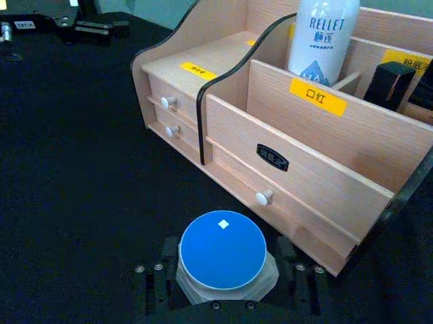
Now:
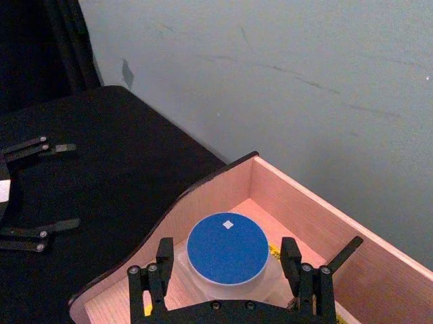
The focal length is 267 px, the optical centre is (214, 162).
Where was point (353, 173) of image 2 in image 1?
hidden
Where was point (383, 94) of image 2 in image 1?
out of view
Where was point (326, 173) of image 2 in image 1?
hidden
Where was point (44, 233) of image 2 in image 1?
[106, 26]
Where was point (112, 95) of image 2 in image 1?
[116, 16]
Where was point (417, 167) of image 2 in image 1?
out of view
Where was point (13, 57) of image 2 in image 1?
out of view
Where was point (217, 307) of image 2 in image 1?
on the gripper
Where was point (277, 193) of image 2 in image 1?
[265, 10]
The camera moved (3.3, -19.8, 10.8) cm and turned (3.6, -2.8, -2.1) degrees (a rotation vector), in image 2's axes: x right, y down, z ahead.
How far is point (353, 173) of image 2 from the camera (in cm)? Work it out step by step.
In image 1: hidden, so can't triangulate
Depth ≈ 27.7 cm
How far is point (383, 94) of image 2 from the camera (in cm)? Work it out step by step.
In image 1: out of view, so can't triangulate
Depth ≈ 22.1 cm
